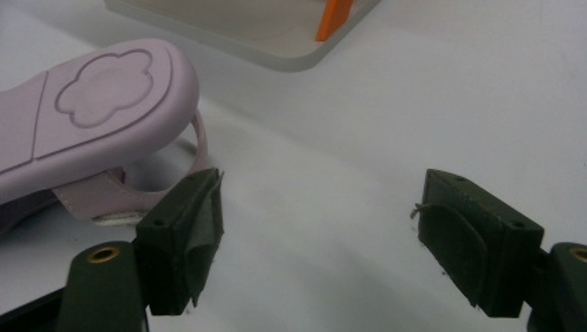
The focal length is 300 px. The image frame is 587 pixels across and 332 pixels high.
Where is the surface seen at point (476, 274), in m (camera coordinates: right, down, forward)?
(0.046, 0.027, 0.074)

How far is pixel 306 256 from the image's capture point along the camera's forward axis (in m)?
0.137

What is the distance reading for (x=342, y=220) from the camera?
0.482 ft

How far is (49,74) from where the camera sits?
122 millimetres

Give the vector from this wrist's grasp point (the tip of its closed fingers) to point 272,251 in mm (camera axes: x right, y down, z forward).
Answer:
(-19, 33, 27)

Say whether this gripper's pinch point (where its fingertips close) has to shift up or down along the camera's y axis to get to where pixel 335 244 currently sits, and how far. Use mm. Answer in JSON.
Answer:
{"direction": "down", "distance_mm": 30}

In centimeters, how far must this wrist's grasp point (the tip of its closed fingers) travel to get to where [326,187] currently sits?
4.8

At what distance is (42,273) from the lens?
0.137 meters

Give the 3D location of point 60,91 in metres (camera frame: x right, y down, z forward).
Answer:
(-0.089, -0.028, 0.115)

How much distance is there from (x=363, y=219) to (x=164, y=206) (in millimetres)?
101

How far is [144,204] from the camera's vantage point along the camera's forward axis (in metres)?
0.130

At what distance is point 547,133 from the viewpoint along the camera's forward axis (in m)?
0.176

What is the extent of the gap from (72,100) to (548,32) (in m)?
0.327

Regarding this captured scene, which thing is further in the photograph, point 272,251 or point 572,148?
point 572,148

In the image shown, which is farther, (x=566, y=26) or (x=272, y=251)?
(x=566, y=26)

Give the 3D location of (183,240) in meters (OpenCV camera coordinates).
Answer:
(-0.025, 0.017, 0.068)

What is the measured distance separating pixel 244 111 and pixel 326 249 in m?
0.105

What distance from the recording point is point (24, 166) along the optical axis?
4.08 inches

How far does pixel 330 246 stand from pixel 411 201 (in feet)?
0.161

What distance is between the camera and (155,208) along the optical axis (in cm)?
7.2

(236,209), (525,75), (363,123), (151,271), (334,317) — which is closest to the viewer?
(151,271)

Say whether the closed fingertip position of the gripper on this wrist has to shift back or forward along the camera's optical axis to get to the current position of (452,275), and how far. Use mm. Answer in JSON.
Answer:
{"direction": "back", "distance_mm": 28}

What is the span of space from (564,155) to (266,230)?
0.169 meters

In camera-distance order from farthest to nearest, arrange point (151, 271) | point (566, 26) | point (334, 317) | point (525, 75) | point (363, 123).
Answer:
point (566, 26)
point (525, 75)
point (363, 123)
point (334, 317)
point (151, 271)

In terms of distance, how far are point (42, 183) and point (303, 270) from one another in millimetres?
106

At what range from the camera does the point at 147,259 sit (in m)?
0.066
